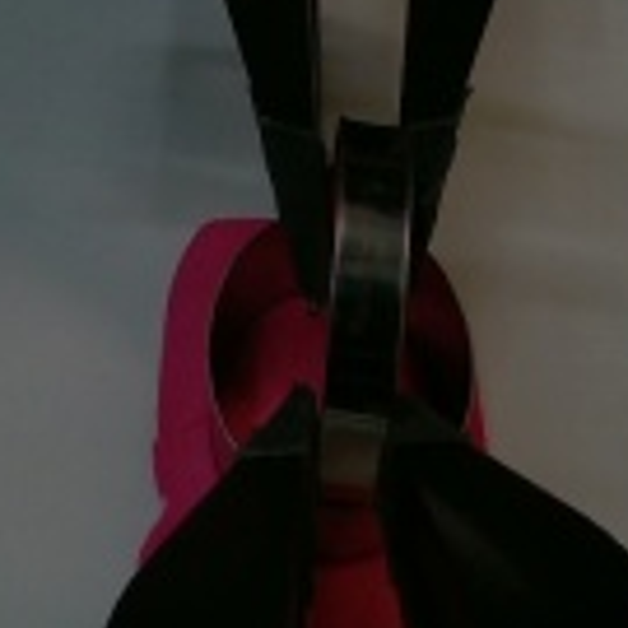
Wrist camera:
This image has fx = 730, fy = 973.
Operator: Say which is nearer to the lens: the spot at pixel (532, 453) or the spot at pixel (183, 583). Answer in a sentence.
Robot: Between the spot at pixel (183, 583) and the spot at pixel (532, 453), the nearer to the camera turns out to be the spot at pixel (183, 583).
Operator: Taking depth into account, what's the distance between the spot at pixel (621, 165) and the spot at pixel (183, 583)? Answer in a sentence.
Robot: The direct distance between the spot at pixel (621, 165) and the spot at pixel (183, 583) works out to 0.138 m.
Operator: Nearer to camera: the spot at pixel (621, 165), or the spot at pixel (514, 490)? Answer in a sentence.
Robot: For the spot at pixel (621, 165) versus the spot at pixel (514, 490), closer to the camera is the spot at pixel (514, 490).
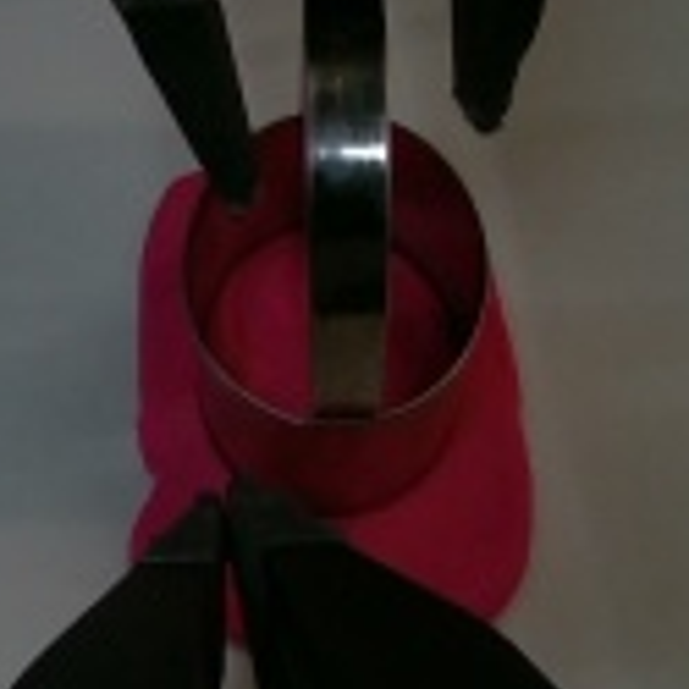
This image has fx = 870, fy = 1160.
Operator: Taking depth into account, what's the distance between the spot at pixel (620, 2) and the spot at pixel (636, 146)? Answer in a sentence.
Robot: The direct distance between the spot at pixel (620, 2) and the spot at pixel (636, 146) works out to 0.037 m.
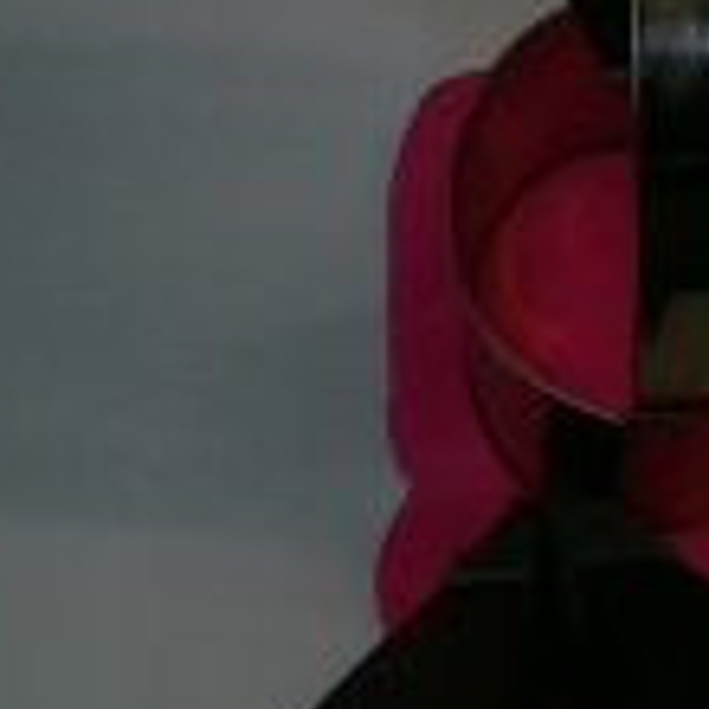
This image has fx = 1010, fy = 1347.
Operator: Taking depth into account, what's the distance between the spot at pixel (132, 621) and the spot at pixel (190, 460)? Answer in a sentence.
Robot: The direct distance between the spot at pixel (132, 621) and the spot at pixel (190, 460) works out to 0.021 m.
